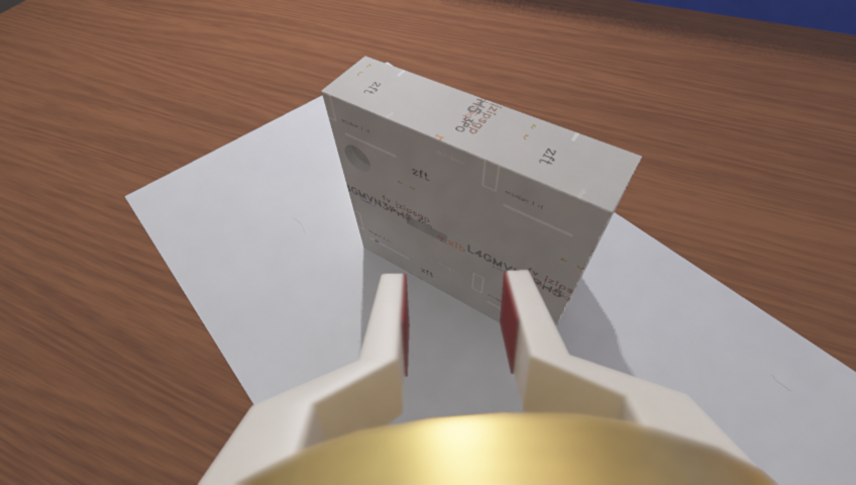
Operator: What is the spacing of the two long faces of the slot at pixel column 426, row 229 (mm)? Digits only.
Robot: 10
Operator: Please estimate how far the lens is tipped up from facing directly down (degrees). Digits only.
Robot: 36
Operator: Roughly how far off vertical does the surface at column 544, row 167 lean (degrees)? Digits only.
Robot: 90
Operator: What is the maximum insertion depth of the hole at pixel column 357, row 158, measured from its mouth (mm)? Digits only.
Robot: 7
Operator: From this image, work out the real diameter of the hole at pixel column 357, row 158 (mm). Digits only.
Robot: 21
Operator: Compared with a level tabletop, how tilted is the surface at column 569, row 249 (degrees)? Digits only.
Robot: 90
